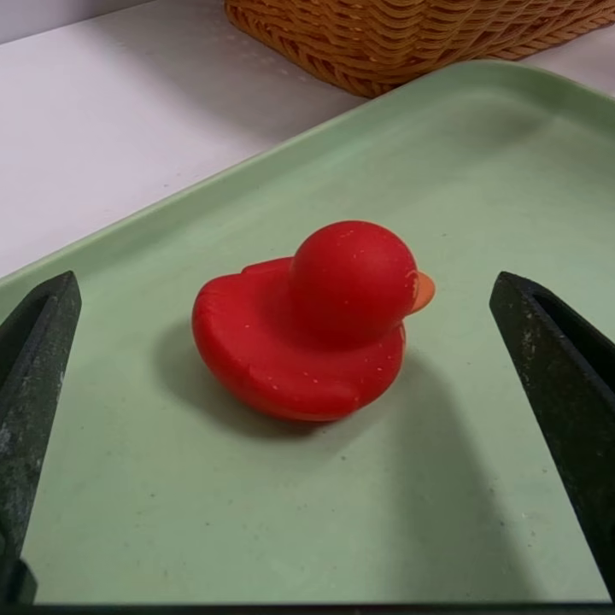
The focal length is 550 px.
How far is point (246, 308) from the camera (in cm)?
13.4
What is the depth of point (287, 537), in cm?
11.8
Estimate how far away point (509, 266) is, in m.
0.174
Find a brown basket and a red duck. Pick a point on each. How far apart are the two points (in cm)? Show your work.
Brown basket: at (367, 43), depth ≈ 22.2 cm
Red duck: at (295, 319), depth ≈ 13.2 cm
Difference across the image ≈ 11.6 cm
Depth difference = 22.2 − 13.2 = 9.0 cm
Total distance = √(difference across the image² + depth difference²) = √(11.6² + 9.0²) = 14.7 cm
